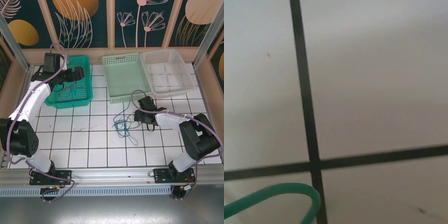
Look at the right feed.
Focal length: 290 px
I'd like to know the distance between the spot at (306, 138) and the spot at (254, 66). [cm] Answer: 3.4 centimetres
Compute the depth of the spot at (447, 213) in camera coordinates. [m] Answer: 0.097 metres
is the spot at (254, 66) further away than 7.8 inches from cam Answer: no
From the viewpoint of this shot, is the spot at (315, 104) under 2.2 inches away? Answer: no
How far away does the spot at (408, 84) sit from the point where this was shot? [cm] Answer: 10.3 centimetres
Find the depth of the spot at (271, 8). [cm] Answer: 11.2 centimetres
